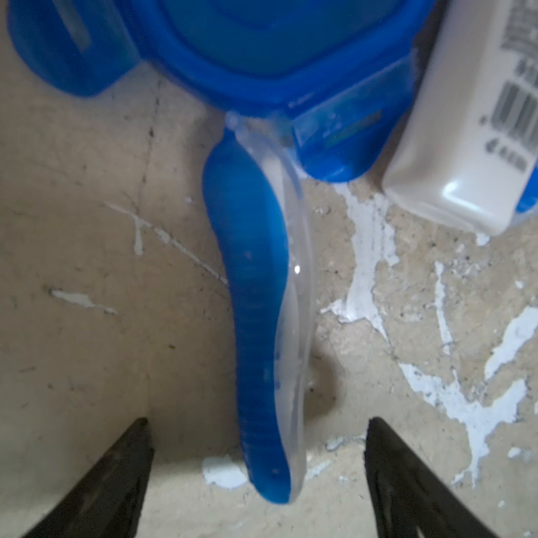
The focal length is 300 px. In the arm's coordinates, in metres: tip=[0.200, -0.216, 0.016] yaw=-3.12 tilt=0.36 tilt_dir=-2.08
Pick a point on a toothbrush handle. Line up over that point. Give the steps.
Toothbrush handle: pixel (250, 279)
Where the gripper would land: (259, 436)
Offset right in the image ~ -0.004 m
Offset up in the image ~ 0.049 m
Image right, in the arm's axes = (cos(yaw), sin(yaw)) = (cos(-3.12), sin(-3.12)) = (-1.000, -0.022)
Image up, in the arm's axes = (-sin(yaw), cos(yaw)) = (0.022, -1.000)
Move = offset right * image right + offset up * image up = -0.004 * (-1.000, -0.022) + 0.049 * (0.022, -1.000) = (0.005, -0.049) m
New position = tip + move = (0.200, -0.216) + (0.005, -0.049) = (0.205, -0.265) m
Length of the move = sqrt(0.005**2 + (-0.049)**2) = 0.049 m
Already lined up (within 0.02 m)? 0.049 >= 0.02, so no
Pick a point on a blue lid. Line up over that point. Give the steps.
Blue lid: pixel (250, 47)
Where the gripper would land: (259, 436)
Offset right in the image ~ -0.003 m
Offset up in the image ~ 0.101 m
Image right, in the arm's axes = (cos(yaw), sin(yaw)) = (cos(-3.12), sin(-3.12)) = (-1.000, -0.022)
Image up, in the arm's axes = (-sin(yaw), cos(yaw)) = (0.022, -1.000)
Move = offset right * image right + offset up * image up = -0.003 * (-1.000, -0.022) + 0.101 * (0.022, -1.000) = (0.005, -0.101) m
New position = tip + move = (0.200, -0.216) + (0.005, -0.101) = (0.205, -0.317) m
Length of the move = sqrt(0.005**2 + (-0.101)**2) = 0.101 m
Already lined up (within 0.02 m)? 0.101 >= 0.02, so no
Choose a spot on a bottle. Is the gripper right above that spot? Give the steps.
Bottle: pixel (483, 116)
Where the gripper would land: (259, 436)
Offset right in the image ~ 0.048 m
Offset up in the image ~ 0.085 m
Image right, in the arm's axes = (cos(yaw), sin(yaw)) = (cos(-3.12), sin(-3.12)) = (-1.000, -0.022)
Image up, in the arm's axes = (-sin(yaw), cos(yaw)) = (0.022, -1.000)
Move = offset right * image right + offset up * image up = 0.048 * (-1.000, -0.022) + 0.085 * (0.022, -1.000) = (-0.046, -0.086) m
New position = tip + move = (0.200, -0.216) + (-0.046, -0.086) = (0.154, -0.302) m
Length of the move = sqrt((-0.046)**2 + (-0.086)**2) = 0.098 m
Lined up (within 0.02 m)? 0.098 >= 0.02, so no
